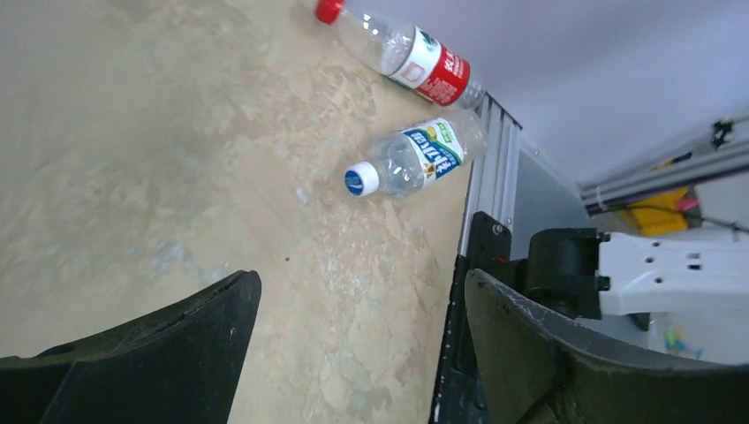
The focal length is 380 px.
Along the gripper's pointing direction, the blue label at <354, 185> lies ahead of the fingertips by 0.17 m.
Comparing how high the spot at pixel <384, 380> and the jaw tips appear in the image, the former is lower.
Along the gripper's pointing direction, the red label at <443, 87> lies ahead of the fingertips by 0.33 m.
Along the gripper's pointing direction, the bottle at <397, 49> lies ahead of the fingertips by 0.32 m.
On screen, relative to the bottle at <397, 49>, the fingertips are lower.
